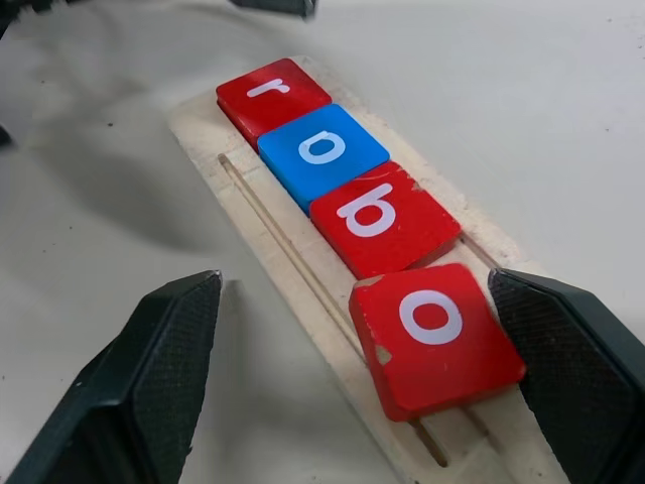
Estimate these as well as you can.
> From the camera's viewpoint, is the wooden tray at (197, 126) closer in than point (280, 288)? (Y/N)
N
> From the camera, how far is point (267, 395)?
9.3 cm
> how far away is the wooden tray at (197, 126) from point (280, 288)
7.1 cm
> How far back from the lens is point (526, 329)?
8.3 cm
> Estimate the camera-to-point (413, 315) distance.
8.9 cm
